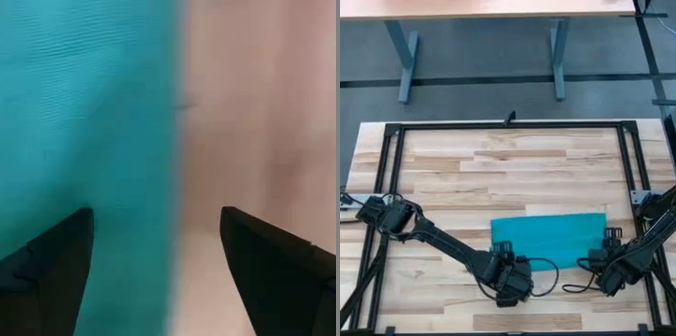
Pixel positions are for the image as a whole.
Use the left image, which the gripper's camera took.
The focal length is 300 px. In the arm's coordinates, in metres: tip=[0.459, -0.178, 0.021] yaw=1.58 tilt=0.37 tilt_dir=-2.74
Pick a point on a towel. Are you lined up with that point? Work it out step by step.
Towel: at (0, 111)
Where the gripper would land: (163, 217)
Gap right in the image ≈ -0.064 m
Gap up in the image ≈ 0.044 m
Image right, in the arm's axes = (cos(yaw), sin(yaw)) = (cos(1.58), sin(1.58)) = (-0.009, 1.000)
Image up, in the arm's axes = (-sin(yaw), cos(yaw)) = (-1.000, -0.009)
Move = gap right · image right + gap up · image up = -0.064 · (-0.009, 1.000) + 0.044 · (-1.000, -0.009) = (-0.043, -0.064) m
Target = tip + move = (0.459, -0.178) + (-0.043, -0.064) = (0.416, -0.242) m
Distance to move = √((-0.043)² + (-0.064)²) = 0.077 m
Lined up (within 0.02 m)? 0.077 ≥ 0.02, so no
